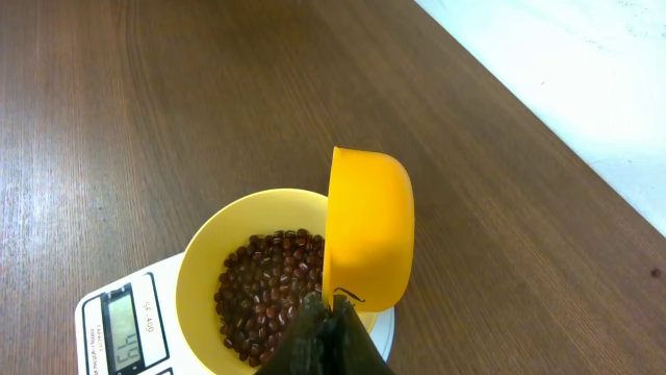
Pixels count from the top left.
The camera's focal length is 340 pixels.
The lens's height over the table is 28 centimetres.
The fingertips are 18 centimetres off the table.
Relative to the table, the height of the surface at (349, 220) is 18 centimetres.
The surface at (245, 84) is 0 centimetres above the table.
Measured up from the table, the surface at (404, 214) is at 18 centimetres.
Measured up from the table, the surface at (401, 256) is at 18 centimetres.
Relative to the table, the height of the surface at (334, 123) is 0 centimetres.
